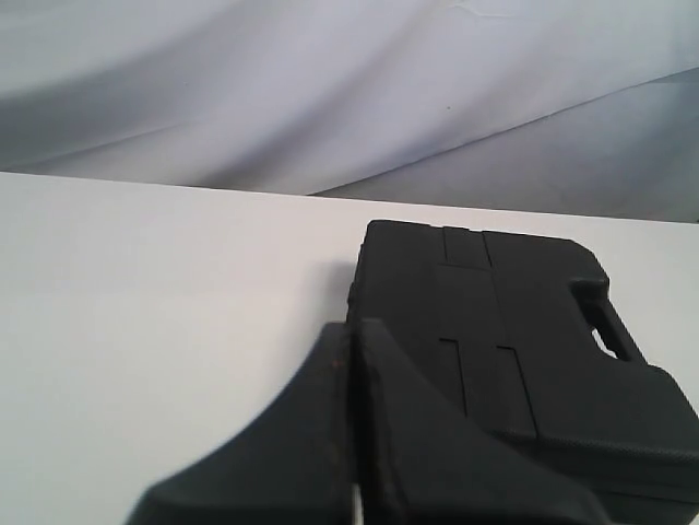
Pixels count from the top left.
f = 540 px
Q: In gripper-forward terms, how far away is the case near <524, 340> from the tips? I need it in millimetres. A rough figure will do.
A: 220
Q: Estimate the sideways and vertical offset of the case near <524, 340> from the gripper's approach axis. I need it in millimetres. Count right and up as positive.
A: 119, -123
